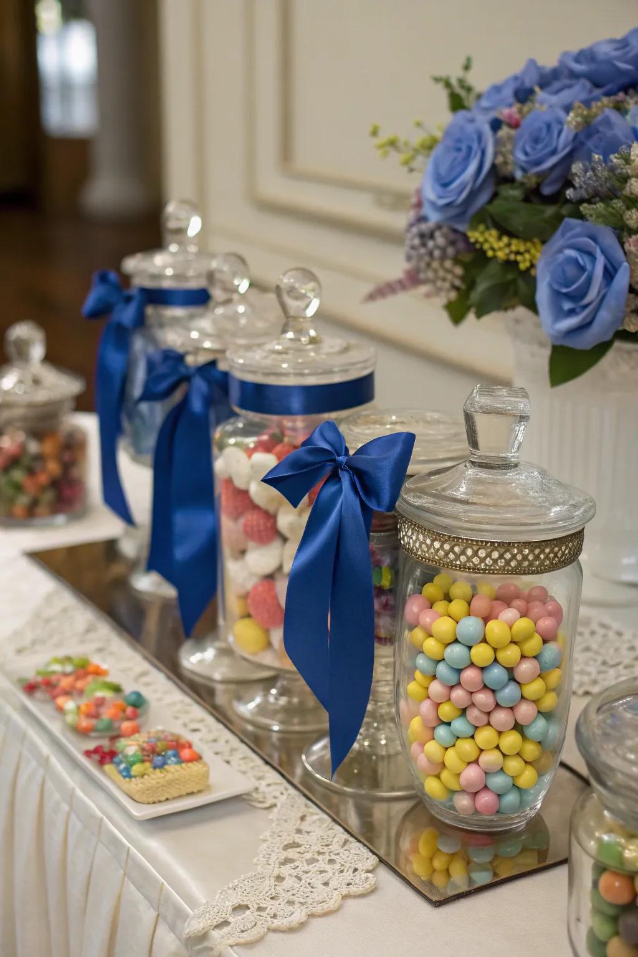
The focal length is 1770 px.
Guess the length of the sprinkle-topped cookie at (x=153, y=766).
Roughly 0.09 meters at its longest.
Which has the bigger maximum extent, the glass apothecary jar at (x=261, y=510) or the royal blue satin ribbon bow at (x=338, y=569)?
It'd be the glass apothecary jar.
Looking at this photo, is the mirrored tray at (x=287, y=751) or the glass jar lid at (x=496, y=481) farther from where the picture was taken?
I'd go with the mirrored tray.
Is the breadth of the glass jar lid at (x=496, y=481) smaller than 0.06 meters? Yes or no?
no
